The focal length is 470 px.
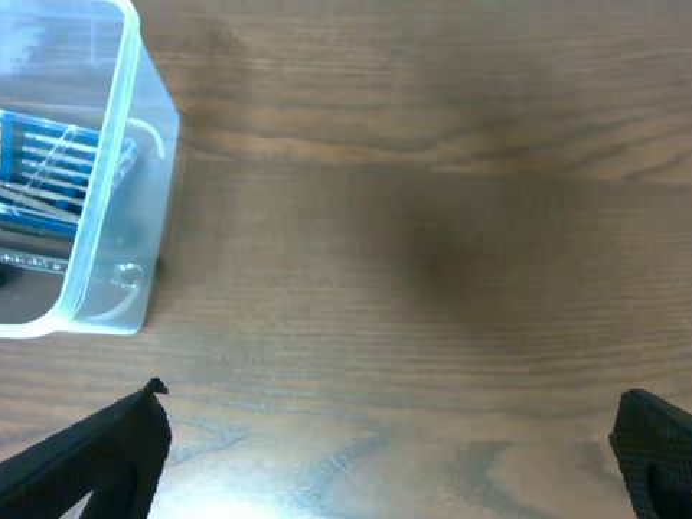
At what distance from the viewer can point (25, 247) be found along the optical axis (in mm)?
319

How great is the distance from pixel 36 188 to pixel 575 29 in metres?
0.413

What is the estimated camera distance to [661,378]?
0.284 metres

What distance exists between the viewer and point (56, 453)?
7.3cm

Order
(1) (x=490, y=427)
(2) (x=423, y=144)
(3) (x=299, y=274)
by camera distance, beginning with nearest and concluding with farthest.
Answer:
(1) (x=490, y=427) → (3) (x=299, y=274) → (2) (x=423, y=144)

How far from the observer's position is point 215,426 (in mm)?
288

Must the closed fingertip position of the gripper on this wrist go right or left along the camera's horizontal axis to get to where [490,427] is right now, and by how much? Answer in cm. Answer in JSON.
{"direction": "right", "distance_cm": 8.1}

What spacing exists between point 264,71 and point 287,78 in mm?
19

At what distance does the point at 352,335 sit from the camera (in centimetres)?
30.0

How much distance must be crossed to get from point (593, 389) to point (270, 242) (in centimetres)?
23.0

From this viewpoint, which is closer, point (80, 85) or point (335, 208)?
point (335, 208)

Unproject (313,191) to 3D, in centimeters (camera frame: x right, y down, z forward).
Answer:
(-2.2, -4.8, 32.9)

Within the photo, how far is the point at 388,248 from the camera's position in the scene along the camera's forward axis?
31.6 centimetres

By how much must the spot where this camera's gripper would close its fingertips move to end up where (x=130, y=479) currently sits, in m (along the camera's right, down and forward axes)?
(-0.048, 0.006, -0.005)

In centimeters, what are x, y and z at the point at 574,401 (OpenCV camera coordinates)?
(14.4, 9.0, 28.3)

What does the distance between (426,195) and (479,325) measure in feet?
0.317

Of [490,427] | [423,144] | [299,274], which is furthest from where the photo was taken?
[423,144]

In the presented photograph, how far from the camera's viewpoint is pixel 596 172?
12.83 inches

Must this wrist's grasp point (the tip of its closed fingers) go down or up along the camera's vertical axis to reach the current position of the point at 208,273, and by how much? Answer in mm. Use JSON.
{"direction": "up", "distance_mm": 25}

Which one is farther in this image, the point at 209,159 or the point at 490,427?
the point at 209,159

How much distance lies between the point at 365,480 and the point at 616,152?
0.947 ft

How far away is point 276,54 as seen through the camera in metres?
0.363

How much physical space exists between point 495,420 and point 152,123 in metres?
0.276

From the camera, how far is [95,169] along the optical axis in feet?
0.756

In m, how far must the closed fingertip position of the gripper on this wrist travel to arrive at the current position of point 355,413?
0.201

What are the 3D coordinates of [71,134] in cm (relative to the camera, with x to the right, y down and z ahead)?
(-18.4, -8.4, 33.0)

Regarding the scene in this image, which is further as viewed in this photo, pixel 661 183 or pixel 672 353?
pixel 661 183
